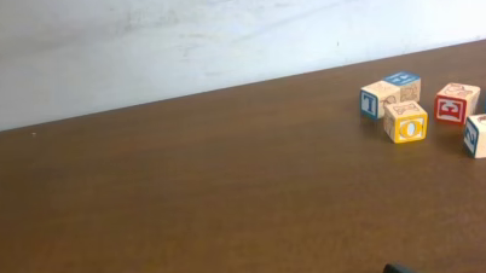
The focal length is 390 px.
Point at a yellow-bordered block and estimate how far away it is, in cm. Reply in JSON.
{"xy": [406, 117], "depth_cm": 38.1}
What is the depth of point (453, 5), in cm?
53.8
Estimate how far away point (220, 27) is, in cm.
57.7
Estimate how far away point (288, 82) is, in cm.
57.7
